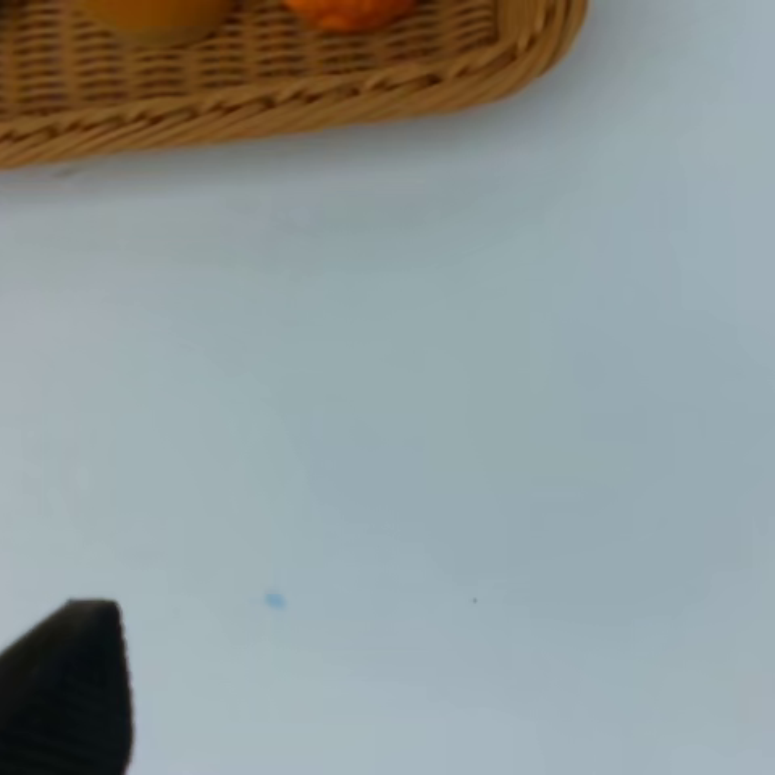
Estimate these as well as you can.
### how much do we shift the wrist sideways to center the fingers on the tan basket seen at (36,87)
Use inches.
Left 6.3 in

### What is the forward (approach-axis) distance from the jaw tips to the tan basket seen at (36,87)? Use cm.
31.4 cm

